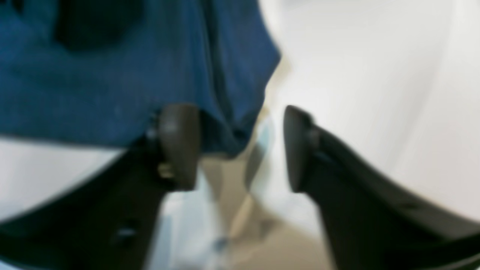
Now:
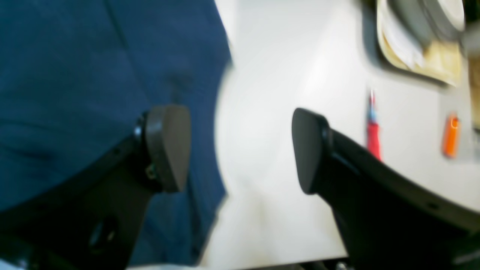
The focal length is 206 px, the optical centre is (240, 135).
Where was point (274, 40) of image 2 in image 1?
[349, 60]
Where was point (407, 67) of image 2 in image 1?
out of view
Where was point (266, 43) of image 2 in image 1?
[333, 69]
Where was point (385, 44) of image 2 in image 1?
out of view
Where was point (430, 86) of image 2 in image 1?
out of view
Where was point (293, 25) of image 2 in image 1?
[386, 24]
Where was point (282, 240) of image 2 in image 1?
out of view
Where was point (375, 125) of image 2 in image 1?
out of view
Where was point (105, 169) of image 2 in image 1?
on the gripper
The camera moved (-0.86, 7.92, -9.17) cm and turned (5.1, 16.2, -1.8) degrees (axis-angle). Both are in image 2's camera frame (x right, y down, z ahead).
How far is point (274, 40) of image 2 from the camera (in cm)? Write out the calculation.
Match in image 1: (349, 60)
Lens distortion: small
With the camera's turn undone = (349, 60) rotated by (-5.1, -16.2, 1.8) degrees = (283, 89)
Disparity in y = 89 - 40 = 49 px
Pixels from centre = 89 - 135 = -46 px
Depth = (focal length * move down - pixels from centre * move ahead) / disparity = (206 * 7.92 - (-46) * (-9.17)) / 49 = (1631.52 - 421.82) / 49 = 1209.7 / 49 = 24.7 cm
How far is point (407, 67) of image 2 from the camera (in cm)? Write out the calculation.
Match in image 1: out of view, so can't triangulate
Depth ~ 32.5 cm
